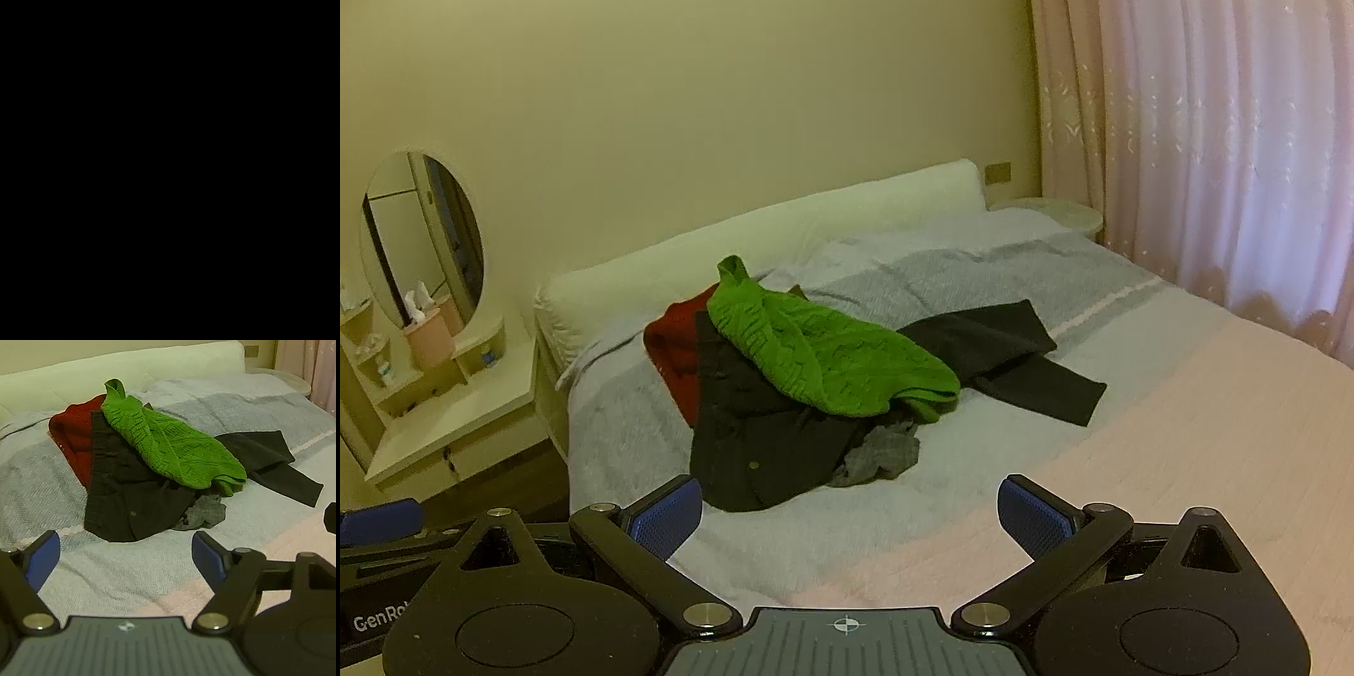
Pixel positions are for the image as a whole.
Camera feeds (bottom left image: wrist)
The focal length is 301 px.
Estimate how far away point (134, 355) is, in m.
1.315
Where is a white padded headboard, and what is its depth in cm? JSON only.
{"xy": [111, 369], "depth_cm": 124.0}
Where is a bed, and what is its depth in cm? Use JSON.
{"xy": [131, 569], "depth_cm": 64.8}
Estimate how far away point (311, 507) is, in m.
0.782
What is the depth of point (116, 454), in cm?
77.0
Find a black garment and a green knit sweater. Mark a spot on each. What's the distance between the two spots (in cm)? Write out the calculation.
Black garment: pixel (128, 497), depth ~ 73.6 cm
Green knit sweater: pixel (168, 441), depth ~ 77.3 cm
Gap in the image plane ~ 17.5 cm
Depth gap = 77.3 - 73.6 = 3.7 cm
Distance = sqrt(gap in the image plane**2 + depth gap**2) = sqrt(17.5**2 + 3.7**2) = 17.9 cm
